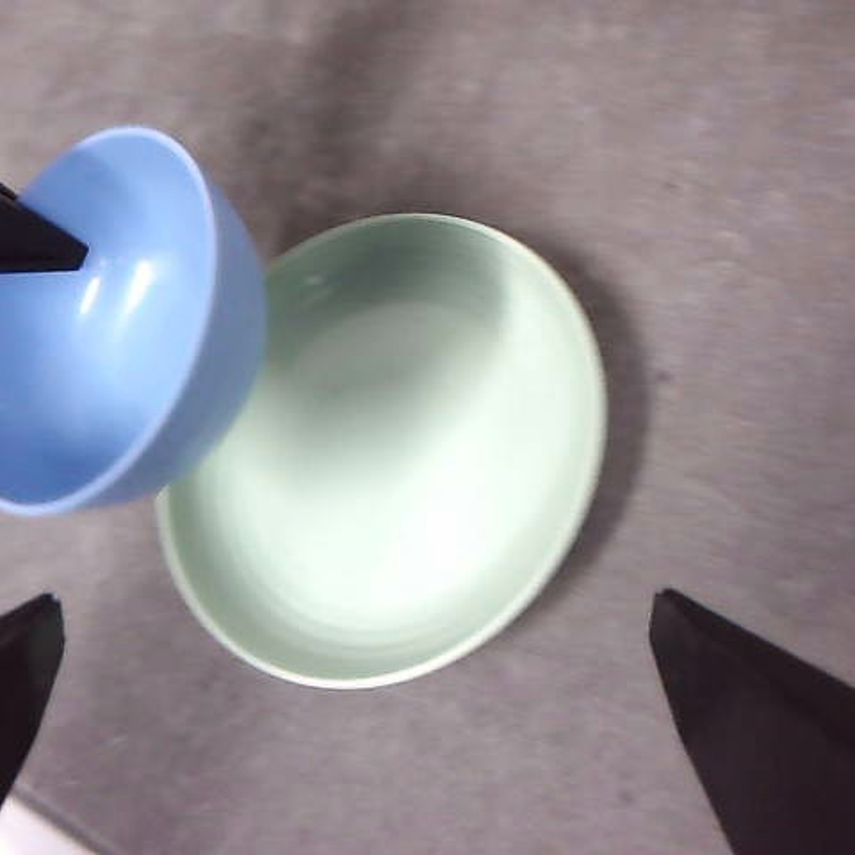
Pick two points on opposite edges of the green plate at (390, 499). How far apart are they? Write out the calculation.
Physical size ≈ 19.4 cm
Edges: (288, 678), (504, 234)
Apparent size = √((504 - 288)² + (678 - 234)²) = 494 px
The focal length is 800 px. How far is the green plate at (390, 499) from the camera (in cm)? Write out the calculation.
Depth = focal length × physical size / apparent size = 800 × 19.4 / 494 = 31.4 cm
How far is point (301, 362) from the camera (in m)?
0.376
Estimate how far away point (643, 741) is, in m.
0.271
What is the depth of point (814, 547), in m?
0.265
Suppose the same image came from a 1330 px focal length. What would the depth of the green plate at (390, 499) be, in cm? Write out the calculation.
Depth = focal length × physical size / apparent size = 1330 × 19.4 / 494 = 52.2 cm
